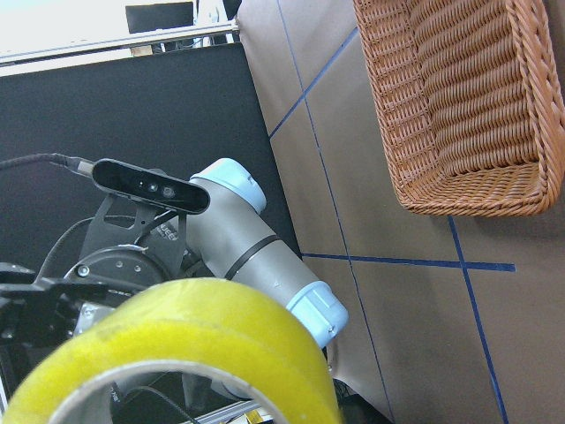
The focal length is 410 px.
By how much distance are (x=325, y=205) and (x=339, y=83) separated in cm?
32.9

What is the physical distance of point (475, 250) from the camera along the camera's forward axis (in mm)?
539

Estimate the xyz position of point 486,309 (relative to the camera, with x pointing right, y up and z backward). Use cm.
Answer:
(27.2, -13.2, -54.6)

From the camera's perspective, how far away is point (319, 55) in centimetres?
83.7

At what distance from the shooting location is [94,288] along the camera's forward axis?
0.958 feet

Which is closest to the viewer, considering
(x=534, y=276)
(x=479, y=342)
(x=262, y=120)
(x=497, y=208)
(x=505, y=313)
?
(x=497, y=208)

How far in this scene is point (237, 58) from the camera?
4.476 ft

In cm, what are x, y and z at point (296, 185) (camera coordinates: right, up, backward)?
(3.7, 7.6, -120.7)

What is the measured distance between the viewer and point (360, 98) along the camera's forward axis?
28.43 inches

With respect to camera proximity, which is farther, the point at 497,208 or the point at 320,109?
the point at 320,109

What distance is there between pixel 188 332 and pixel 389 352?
851mm

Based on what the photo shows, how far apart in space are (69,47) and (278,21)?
663 millimetres

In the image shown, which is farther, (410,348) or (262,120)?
(262,120)

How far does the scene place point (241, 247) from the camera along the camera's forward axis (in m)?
0.390

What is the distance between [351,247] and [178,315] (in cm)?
83.6

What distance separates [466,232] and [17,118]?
125.1 cm

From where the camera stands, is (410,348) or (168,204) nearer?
(168,204)

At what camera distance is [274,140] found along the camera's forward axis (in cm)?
131.3

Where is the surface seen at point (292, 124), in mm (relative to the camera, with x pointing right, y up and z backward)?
(24, 233, -1101)

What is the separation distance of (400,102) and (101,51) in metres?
1.069

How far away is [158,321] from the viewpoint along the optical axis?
0.112 meters

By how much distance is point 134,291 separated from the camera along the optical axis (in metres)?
0.301

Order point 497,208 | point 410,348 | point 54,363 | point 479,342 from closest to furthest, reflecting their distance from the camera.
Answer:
point 54,363 → point 497,208 → point 479,342 → point 410,348
